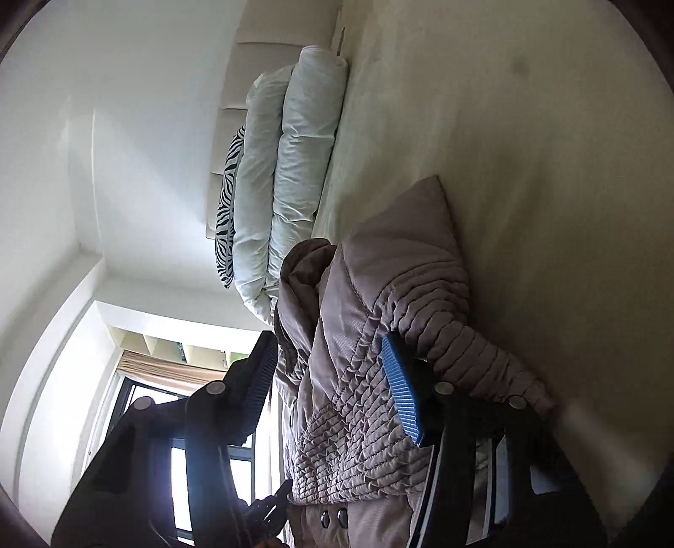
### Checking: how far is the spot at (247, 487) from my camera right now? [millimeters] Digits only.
1671

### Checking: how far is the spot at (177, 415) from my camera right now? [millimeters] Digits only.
61

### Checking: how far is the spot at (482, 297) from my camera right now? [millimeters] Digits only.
100

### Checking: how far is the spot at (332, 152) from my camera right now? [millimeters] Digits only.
609

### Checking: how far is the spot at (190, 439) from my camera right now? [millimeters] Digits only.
49

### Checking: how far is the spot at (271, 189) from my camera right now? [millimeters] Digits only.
700

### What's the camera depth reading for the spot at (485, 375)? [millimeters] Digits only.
73

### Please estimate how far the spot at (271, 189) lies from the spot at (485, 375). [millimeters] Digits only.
717

